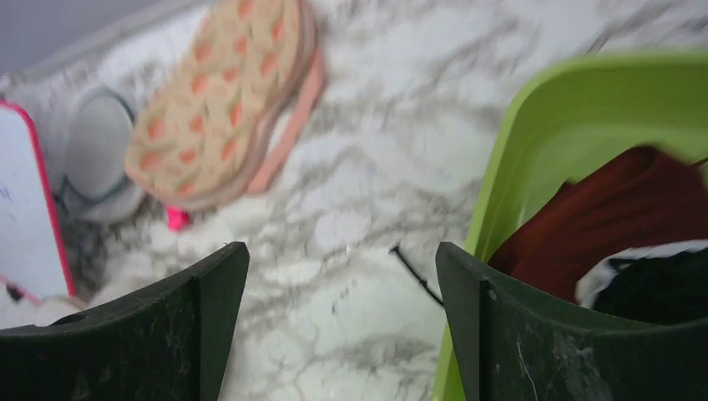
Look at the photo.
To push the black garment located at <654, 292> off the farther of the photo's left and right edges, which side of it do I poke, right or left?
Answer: right
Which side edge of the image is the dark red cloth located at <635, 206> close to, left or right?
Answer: right
